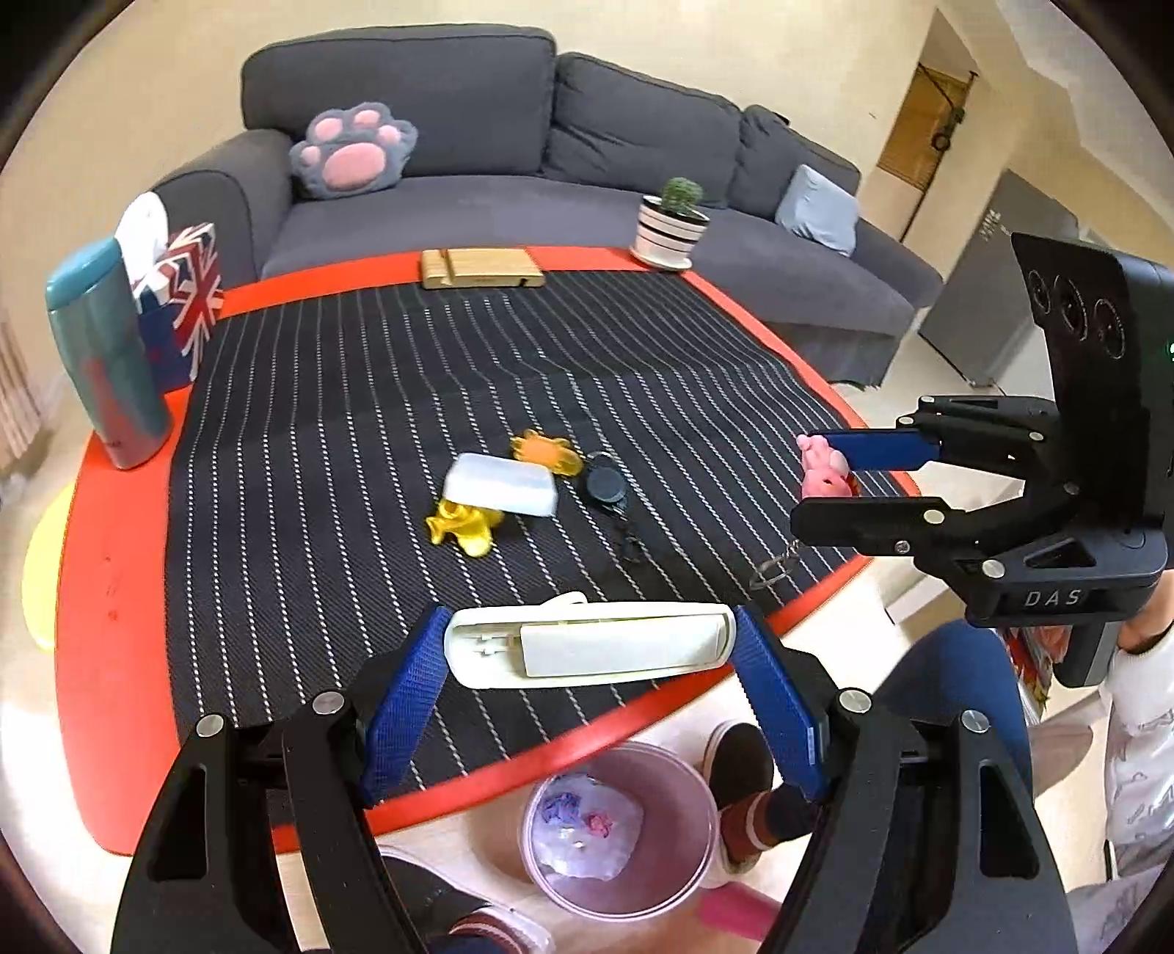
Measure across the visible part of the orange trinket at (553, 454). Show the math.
Real size ≈ 4.7 cm
Edge pixels: (510, 440), (583, 464)
Size in pixels = √((583 - 510)² + (464 - 440)²) = 77 px
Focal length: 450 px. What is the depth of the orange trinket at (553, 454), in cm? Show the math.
Distance = focal length · real size / size in pixels = 450 · 4.7 / 77 = 27.5 cm
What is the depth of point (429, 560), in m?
0.22
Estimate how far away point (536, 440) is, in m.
0.28
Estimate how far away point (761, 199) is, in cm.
122.8
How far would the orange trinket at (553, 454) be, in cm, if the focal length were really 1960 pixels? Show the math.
Distance = focal length · real size / size in pixels = 1960 · 4.7 / 77 = 119.6 cm
